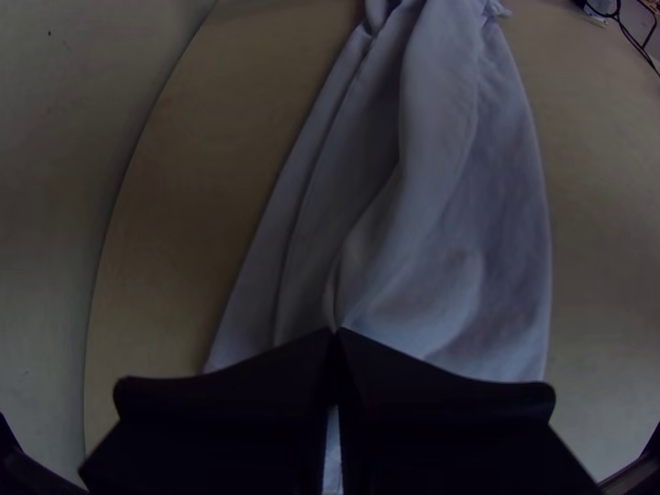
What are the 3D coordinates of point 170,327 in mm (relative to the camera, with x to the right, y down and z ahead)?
(-107, 53, 187)

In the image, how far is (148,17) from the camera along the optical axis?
25.0cm

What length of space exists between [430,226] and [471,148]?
76mm

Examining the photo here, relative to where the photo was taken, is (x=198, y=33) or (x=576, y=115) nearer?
(x=576, y=115)

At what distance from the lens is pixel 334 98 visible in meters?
0.23

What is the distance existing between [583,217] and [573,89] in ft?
0.55

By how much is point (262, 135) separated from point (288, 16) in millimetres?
208

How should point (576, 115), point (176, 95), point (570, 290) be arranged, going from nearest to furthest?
point (570, 290)
point (576, 115)
point (176, 95)

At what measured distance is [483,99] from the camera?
217mm

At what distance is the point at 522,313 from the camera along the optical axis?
162 millimetres

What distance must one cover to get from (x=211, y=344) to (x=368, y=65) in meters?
0.24

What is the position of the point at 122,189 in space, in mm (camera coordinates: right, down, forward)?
(-185, -52, 235)

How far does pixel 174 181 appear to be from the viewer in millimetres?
230

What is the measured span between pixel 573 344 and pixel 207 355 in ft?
0.76

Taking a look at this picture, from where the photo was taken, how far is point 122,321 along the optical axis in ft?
0.63

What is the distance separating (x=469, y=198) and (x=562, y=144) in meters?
0.12

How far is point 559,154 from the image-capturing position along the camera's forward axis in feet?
0.67

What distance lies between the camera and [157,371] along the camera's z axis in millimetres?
177

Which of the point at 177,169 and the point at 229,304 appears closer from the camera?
the point at 229,304

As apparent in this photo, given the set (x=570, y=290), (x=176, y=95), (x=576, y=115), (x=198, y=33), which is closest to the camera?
(x=570, y=290)

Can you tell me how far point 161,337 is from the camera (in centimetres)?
18.6

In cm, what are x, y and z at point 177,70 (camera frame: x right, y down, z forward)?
(-17.6, -20.5, 29.3)

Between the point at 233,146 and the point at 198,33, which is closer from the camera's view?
the point at 233,146
